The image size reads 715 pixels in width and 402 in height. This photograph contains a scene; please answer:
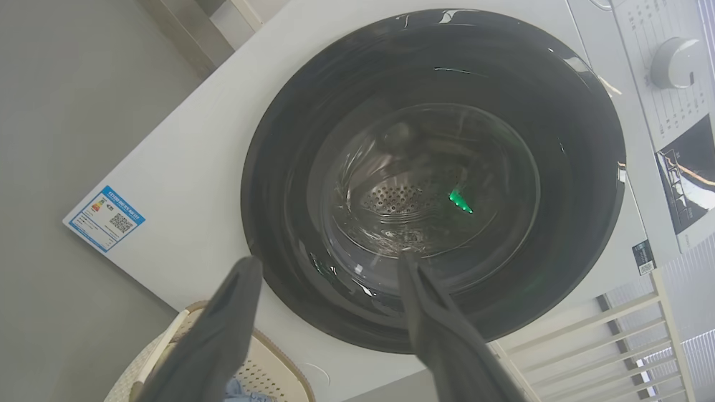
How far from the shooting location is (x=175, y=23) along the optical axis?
42.63 inches

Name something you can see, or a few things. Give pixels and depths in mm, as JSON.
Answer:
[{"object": "door", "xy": [281, 166], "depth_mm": 430}, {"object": "white rack", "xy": [597, 351], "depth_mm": 1802}, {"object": "control dial", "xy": [673, 64], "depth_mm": 398}]

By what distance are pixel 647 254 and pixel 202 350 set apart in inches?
26.12

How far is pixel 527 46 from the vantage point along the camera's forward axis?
37.1cm

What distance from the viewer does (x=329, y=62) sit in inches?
14.81

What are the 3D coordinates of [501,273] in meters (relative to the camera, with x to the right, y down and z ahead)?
(0.213, 0.109, 0.526)

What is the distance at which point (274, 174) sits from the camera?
43.2 cm

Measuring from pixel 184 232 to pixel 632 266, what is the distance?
67.8 cm

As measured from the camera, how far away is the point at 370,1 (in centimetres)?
37.5

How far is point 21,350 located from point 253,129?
0.392 m

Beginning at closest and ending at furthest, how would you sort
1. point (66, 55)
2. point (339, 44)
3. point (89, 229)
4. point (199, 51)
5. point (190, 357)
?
1. point (190, 357)
2. point (339, 44)
3. point (89, 229)
4. point (66, 55)
5. point (199, 51)

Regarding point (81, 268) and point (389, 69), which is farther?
point (81, 268)

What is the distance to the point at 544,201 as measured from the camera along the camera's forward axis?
18.57 inches

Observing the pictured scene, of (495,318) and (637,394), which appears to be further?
(637,394)

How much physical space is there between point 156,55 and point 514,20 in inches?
39.62

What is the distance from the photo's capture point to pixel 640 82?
0.423 meters

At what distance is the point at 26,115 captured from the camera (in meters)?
0.561

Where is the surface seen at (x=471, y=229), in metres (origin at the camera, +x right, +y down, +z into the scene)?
(0.173, 0.045, 0.542)
